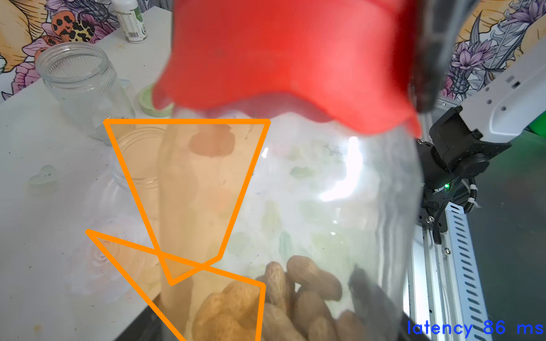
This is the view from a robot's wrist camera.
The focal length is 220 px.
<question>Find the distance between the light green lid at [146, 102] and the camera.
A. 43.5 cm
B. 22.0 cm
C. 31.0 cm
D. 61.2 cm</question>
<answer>A.</answer>
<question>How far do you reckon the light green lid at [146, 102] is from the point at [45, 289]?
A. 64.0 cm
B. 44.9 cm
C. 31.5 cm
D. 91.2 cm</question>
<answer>C.</answer>
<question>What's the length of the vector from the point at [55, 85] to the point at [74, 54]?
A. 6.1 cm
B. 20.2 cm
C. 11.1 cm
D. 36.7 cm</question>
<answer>A.</answer>
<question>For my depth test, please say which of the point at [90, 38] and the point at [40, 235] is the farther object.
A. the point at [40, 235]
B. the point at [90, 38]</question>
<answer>B.</answer>
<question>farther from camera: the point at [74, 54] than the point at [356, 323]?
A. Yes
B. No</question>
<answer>A.</answer>
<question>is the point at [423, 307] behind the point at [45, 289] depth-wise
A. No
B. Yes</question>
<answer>B.</answer>
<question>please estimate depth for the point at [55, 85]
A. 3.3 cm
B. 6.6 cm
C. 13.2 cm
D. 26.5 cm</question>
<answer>D.</answer>
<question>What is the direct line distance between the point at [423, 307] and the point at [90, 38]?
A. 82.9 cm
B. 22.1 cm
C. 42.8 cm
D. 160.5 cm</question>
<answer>A.</answer>
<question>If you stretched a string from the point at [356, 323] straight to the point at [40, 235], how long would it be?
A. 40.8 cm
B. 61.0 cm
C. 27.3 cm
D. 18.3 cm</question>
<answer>A.</answer>
